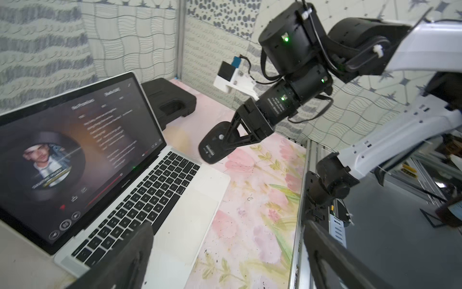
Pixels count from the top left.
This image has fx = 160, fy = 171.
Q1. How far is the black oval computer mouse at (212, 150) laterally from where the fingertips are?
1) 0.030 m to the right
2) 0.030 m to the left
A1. 2

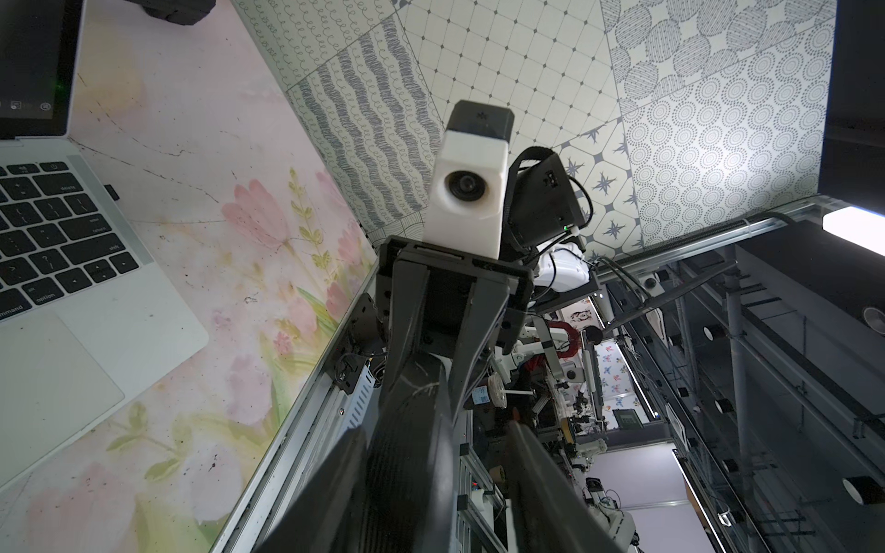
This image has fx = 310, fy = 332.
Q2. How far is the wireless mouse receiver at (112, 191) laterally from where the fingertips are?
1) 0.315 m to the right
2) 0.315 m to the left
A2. 2

